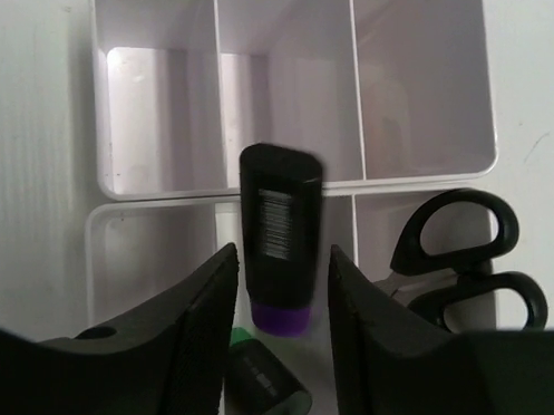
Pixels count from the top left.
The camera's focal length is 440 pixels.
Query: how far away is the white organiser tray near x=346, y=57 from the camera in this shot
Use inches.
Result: 6.8 in
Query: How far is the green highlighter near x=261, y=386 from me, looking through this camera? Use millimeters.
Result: 167 mm
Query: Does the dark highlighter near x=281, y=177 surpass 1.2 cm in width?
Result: Yes
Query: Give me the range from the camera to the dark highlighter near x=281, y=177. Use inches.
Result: 4.4 in
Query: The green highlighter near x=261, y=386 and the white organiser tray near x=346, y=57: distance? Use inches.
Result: 5.2 in
